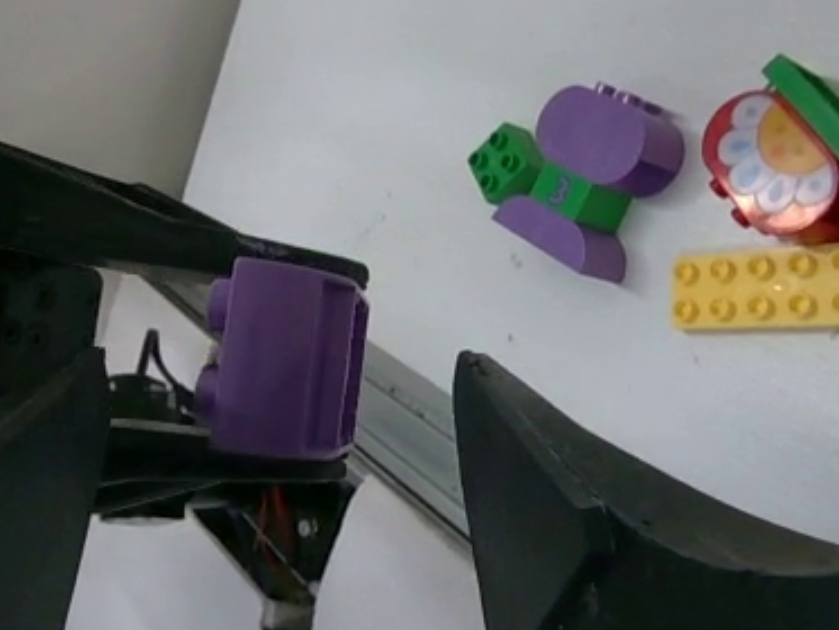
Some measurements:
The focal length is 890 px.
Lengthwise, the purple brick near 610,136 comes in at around 6.8 cm.
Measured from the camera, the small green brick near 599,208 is 40.6 cm away.
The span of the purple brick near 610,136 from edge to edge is 4.3 cm.
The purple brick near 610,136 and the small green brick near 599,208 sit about 3.4 cm from each other.
